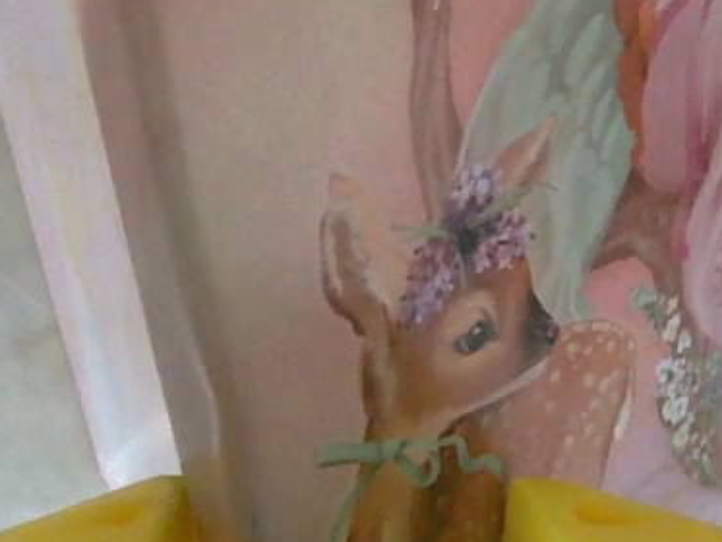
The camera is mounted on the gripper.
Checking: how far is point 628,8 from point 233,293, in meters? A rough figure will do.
0.06
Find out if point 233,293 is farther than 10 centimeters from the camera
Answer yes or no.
No
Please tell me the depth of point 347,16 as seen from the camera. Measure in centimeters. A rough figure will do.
7
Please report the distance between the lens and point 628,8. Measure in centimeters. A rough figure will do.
9
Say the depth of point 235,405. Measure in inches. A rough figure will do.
3
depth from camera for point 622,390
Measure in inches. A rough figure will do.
4
